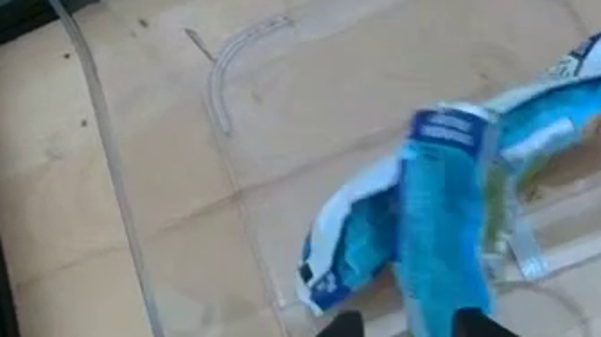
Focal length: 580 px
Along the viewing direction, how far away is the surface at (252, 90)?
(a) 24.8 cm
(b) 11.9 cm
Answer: a
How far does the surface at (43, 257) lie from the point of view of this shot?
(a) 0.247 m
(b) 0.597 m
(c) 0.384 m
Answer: a
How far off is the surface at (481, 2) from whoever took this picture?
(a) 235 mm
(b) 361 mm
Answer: a
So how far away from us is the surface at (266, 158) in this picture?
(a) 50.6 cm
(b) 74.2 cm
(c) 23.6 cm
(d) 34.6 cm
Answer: c
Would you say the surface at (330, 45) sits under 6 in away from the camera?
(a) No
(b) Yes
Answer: a
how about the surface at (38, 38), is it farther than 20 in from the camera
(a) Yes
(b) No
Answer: b
